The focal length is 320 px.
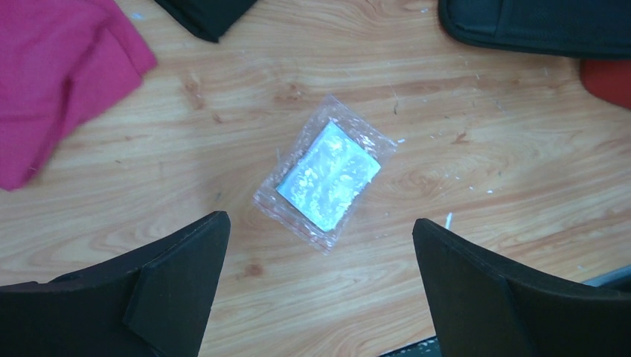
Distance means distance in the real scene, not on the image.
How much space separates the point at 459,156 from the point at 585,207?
0.655 feet

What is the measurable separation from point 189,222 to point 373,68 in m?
0.237

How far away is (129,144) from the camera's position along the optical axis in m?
0.272

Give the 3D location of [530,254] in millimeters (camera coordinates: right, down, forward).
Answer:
(250, 87, 380)

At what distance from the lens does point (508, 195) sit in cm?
37.6

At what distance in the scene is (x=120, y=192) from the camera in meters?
0.268

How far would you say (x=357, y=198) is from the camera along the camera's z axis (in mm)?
325

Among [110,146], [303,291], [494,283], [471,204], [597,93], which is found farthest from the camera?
[597,93]

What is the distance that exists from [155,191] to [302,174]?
0.426ft

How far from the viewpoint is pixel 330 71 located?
0.323 m

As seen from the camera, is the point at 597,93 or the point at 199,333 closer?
the point at 199,333

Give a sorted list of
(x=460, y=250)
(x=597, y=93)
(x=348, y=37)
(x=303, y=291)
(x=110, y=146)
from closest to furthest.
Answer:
(x=460, y=250) → (x=110, y=146) → (x=303, y=291) → (x=348, y=37) → (x=597, y=93)

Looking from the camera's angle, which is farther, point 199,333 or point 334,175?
point 334,175

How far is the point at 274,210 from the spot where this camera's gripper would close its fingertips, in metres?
0.158

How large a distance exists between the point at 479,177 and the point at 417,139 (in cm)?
9.0

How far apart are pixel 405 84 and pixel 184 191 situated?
24.9 centimetres

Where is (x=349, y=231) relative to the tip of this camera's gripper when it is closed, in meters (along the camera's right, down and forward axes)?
(0.029, 0.031, 0.172)

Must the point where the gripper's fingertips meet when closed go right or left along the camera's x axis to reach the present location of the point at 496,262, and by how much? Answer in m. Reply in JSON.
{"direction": "right", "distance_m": 0.050}

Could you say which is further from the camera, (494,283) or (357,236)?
(357,236)

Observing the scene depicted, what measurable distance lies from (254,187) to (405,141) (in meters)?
0.165

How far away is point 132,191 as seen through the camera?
27.1 centimetres

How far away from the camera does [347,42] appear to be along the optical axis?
33.0 centimetres

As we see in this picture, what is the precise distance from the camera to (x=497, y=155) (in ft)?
1.229

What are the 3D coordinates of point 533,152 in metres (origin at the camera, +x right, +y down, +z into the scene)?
(0.259, -0.035, 0.389)

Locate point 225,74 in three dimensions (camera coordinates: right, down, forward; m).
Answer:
(-0.088, -0.099, 0.296)

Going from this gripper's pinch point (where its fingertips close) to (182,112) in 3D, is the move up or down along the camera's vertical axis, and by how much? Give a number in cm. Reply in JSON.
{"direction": "up", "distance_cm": 8.0}

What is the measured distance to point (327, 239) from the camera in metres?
0.313
